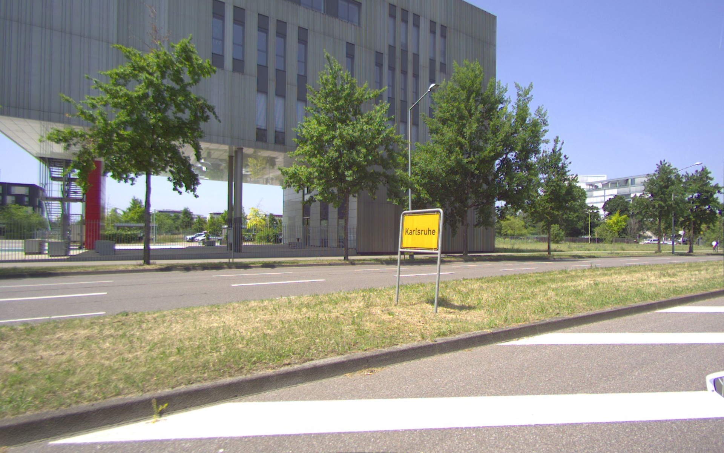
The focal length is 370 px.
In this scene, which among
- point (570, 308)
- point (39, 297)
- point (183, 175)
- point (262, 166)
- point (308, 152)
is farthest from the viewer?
point (262, 166)

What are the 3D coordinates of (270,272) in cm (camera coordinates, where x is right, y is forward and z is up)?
(-353, 1389, -154)

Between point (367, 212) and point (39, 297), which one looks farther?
point (367, 212)

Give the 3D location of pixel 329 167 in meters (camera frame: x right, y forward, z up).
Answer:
(-2.27, 23.89, 3.85)

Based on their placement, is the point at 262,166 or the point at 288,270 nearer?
the point at 288,270

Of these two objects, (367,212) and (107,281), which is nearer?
(107,281)

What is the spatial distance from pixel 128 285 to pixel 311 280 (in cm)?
507

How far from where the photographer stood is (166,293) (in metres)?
8.97

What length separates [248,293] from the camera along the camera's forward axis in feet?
29.3

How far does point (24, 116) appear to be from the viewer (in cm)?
1941

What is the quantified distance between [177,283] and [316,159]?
11.0 m

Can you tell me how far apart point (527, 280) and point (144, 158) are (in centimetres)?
1555

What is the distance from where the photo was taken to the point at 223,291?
30.3ft

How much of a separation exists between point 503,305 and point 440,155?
1858 cm

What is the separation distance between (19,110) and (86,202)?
1222 cm

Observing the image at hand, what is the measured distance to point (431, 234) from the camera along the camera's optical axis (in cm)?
632

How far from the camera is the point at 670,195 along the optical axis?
40.8m

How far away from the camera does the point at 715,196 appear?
4575 cm

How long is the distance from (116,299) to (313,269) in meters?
7.90

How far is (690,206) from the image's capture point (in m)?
47.3

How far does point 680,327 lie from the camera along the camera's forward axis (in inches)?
234

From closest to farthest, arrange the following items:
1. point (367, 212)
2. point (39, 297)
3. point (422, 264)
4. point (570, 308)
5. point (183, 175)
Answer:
point (570, 308), point (39, 297), point (183, 175), point (422, 264), point (367, 212)

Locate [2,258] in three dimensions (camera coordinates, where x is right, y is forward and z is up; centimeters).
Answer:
(-1840, 1886, -144)
